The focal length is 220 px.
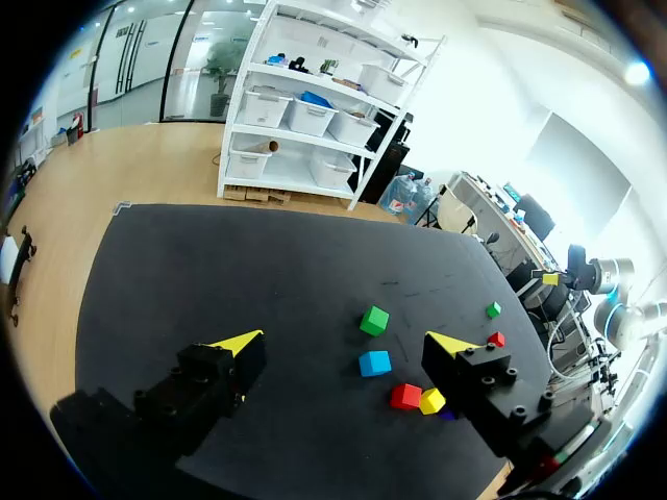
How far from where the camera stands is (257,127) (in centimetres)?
110.8

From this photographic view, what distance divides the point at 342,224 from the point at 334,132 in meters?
1.255

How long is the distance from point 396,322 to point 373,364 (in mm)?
116

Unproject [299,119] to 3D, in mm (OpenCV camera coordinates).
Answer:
(-277, -856, 1178)

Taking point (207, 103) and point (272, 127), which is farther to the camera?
point (207, 103)

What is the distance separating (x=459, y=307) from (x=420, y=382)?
23.9 centimetres

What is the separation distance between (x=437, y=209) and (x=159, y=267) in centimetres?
193.5

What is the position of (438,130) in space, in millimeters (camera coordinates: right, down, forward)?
(1095, -1435, 2076)

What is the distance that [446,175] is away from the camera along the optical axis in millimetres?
2560

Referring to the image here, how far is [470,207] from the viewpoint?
296.3 cm

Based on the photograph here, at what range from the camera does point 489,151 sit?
2.402 m

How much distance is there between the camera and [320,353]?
26.8 cm

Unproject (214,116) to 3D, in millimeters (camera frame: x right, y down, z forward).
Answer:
(-1823, -1955, 2236)

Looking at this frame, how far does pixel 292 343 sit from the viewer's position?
262mm

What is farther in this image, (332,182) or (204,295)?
(332,182)

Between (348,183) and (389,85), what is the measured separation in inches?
39.91

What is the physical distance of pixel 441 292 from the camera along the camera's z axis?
0.466m

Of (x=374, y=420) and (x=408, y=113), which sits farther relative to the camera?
(x=408, y=113)

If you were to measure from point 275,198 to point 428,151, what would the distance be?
184.2 cm

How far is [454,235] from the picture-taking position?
73.2 cm

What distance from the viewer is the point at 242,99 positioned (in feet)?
3.432

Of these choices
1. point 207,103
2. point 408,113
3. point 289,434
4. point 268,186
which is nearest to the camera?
point 289,434

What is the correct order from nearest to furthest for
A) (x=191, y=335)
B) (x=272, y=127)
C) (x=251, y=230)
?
(x=191, y=335) → (x=251, y=230) → (x=272, y=127)
